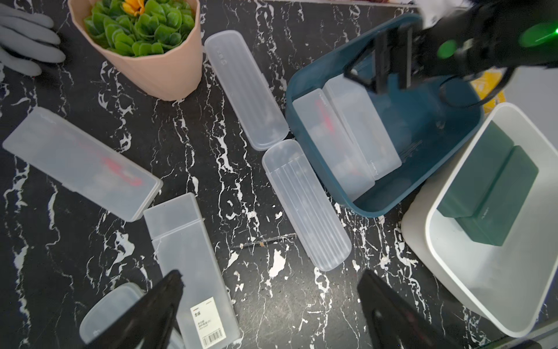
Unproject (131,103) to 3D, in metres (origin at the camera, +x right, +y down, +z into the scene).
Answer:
(-0.232, -0.102, 0.322)

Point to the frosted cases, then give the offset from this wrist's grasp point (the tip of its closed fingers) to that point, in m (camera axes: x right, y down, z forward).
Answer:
(332, 142), offset (0.105, -0.096, 0.250)

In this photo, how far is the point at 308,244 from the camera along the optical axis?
0.322m

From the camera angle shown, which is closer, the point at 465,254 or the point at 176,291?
the point at 176,291

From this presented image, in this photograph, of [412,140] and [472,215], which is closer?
[472,215]

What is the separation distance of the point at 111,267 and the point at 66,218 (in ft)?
0.305

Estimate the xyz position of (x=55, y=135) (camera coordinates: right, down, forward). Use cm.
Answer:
(-30.8, -4.6, 27.6)

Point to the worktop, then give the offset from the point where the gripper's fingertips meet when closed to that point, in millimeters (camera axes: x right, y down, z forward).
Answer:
(211, 169), offset (-103, -52, 234)

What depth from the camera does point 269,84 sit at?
374 millimetres

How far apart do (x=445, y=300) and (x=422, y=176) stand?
24.8 centimetres

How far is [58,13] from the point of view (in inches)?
12.66

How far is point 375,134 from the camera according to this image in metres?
0.363

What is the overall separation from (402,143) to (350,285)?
0.281 m

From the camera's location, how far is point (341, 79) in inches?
14.38

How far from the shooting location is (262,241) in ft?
1.074

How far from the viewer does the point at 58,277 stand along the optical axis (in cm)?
26.8

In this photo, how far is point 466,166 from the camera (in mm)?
352

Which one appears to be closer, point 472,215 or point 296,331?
point 296,331

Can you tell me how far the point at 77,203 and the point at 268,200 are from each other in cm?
28.6
